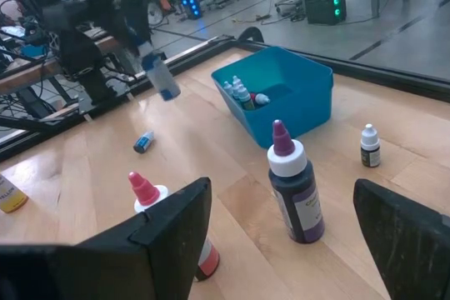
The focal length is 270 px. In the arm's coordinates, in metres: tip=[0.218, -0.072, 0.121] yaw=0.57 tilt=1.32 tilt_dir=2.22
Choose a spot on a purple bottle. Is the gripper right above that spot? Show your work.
Purple bottle: pixel (293, 200)
Spot straight below the gripper: below the picture
Error right in the picture ≈ -0.007 m
Error up in the picture ≈ 0.064 m
Picture right, in the arm's axes = (cos(yaw), sin(yaw)) = (cos(0.57), sin(0.57)) = (0.842, 0.540)
Picture up, in the arm's axes = (-sin(yaw), cos(yaw)) = (-0.540, 0.842)
Move = error right × picture right + error up × picture up = -0.007 × (0.842, 0.540) + 0.064 × (-0.540, 0.842) = (-0.040, 0.050) m
Target = tip + move = (0.218, -0.072) + (-0.040, 0.050) = (0.178, -0.022) m
Distance to move = √((-0.040)² + 0.050²) = 0.064 m
Lined up (within 0.02 m)? 0.064 ≥ 0.02, so no
